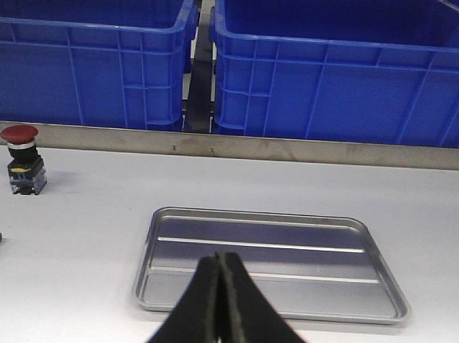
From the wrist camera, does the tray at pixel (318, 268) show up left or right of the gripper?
Right.

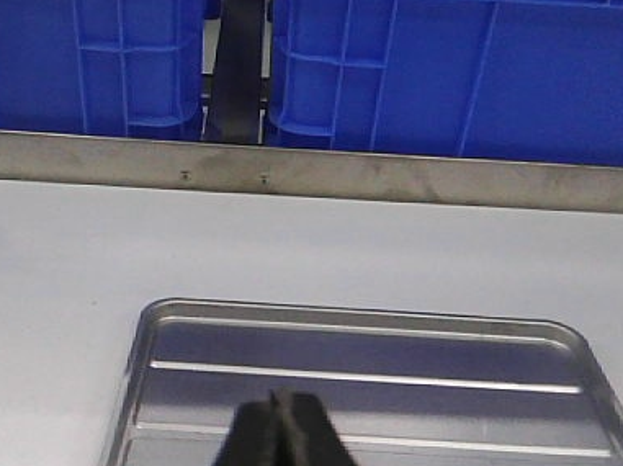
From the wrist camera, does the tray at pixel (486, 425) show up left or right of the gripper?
Right.

